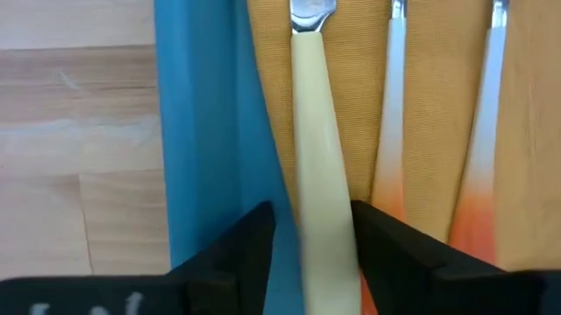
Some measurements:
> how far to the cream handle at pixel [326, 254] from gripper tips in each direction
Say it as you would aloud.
four millimetres to the right, three millimetres down, twenty-three millimetres back
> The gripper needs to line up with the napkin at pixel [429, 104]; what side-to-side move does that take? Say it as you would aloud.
thirty-eight millimetres to the right
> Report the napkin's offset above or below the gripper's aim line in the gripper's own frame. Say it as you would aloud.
forty-one millimetres up
